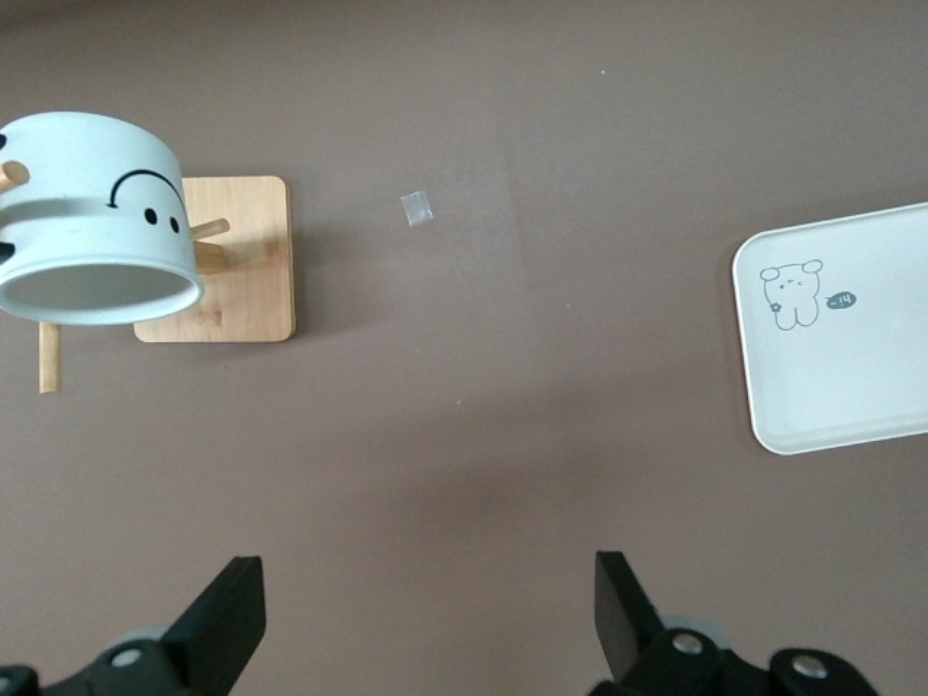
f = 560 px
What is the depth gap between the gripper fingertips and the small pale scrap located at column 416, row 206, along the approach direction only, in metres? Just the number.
0.396

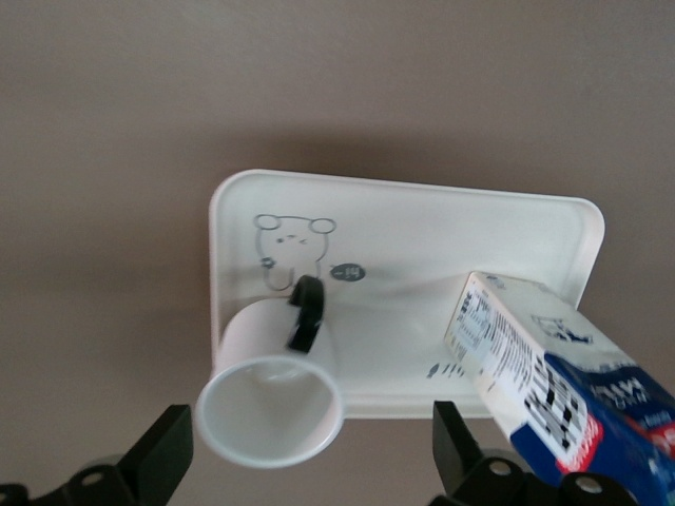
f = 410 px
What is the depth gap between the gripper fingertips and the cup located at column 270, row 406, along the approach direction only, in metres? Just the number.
0.166

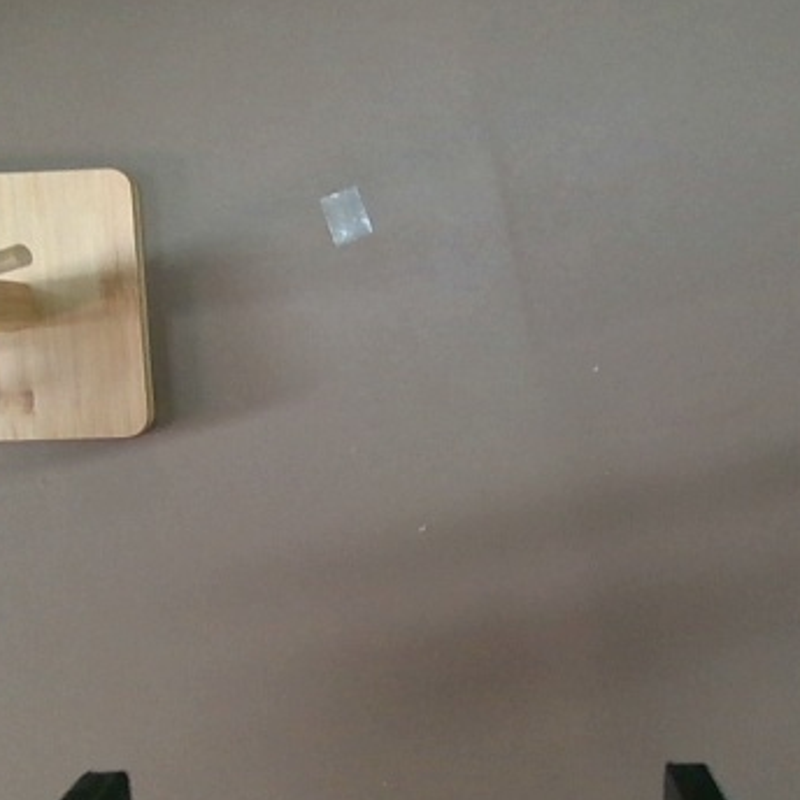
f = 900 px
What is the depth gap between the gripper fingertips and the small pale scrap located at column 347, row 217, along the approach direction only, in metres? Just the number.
0.388

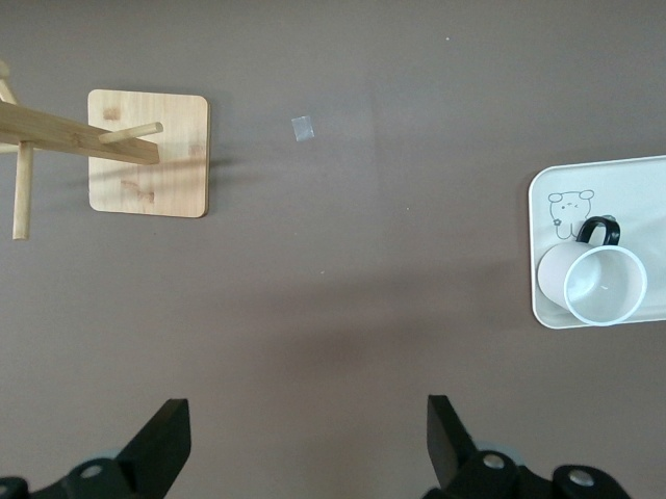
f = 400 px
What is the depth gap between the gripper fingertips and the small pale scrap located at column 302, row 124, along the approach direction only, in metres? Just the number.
0.385

